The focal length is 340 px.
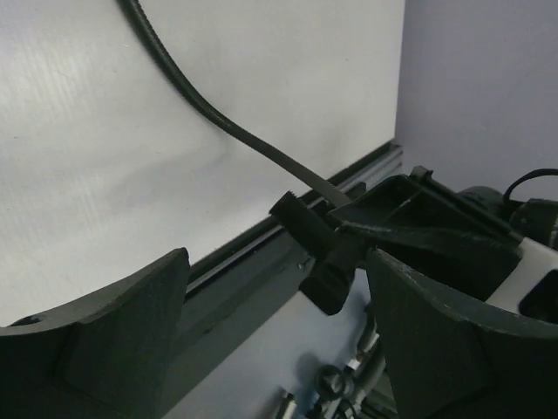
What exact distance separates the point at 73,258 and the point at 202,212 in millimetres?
138

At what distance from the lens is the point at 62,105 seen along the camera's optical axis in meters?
0.253

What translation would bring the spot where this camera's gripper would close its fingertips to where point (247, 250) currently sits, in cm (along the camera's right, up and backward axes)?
(-4.5, -3.1, -31.4)

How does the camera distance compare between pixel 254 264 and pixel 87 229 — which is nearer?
pixel 87 229

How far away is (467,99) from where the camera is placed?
693 millimetres

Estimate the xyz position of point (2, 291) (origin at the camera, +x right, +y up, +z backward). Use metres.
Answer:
(-0.210, -0.058, -0.254)

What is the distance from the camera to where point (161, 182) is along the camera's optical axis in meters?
0.336

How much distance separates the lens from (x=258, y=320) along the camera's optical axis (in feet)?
1.678

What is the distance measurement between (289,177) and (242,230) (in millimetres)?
107

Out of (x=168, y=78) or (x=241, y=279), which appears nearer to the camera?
(x=168, y=78)

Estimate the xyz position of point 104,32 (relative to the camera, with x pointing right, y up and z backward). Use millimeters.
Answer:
(-137, 140, -261)

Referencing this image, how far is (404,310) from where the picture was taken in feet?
0.335

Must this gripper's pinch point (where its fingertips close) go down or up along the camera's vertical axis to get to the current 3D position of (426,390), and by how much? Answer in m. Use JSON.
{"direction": "down", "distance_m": 0.028}

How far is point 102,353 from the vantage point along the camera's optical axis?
0.078 metres

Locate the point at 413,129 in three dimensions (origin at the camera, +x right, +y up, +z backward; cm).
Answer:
(30.4, 19.7, -78.6)

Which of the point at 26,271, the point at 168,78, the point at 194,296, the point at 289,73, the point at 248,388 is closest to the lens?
the point at 26,271

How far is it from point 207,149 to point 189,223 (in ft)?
0.269

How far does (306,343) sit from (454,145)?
0.529 m

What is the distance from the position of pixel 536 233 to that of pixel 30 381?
0.326 m

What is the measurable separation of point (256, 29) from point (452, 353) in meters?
0.390

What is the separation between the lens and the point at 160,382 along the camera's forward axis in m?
0.116

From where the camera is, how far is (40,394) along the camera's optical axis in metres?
0.061

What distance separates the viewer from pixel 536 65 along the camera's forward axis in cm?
60.5

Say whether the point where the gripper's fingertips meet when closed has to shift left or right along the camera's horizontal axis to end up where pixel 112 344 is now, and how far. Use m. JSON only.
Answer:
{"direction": "left", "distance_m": 0.039}

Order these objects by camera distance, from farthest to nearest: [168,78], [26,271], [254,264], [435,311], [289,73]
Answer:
[254,264]
[289,73]
[168,78]
[26,271]
[435,311]

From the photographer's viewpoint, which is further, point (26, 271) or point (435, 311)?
point (26, 271)

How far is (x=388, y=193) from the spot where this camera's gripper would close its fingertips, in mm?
138
